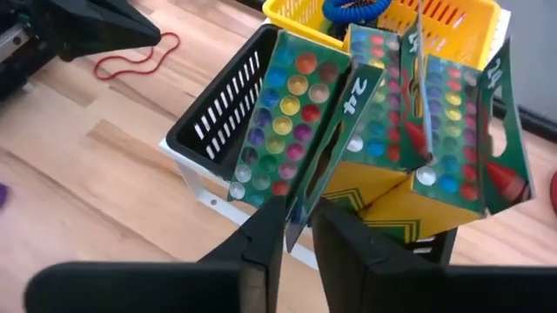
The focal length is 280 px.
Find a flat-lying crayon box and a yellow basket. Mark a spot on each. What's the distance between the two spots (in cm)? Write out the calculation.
Flat-lying crayon box: at (471, 182), depth ≈ 10.1 cm
Yellow basket: at (459, 20), depth ≈ 23.4 cm
Difference in the image plane ≈ 14.9 cm
Depth difference = 23.4 - 10.1 = 13.3 cm
Straight-line distance = √(difference in the image plane² + depth difference²) = √(14.9² + 13.3²) = 20.0 cm
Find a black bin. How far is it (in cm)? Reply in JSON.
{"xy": [205, 135], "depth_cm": 17.7}
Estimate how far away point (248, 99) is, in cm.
21.1
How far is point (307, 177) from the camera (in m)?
0.110
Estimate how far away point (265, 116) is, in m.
0.108
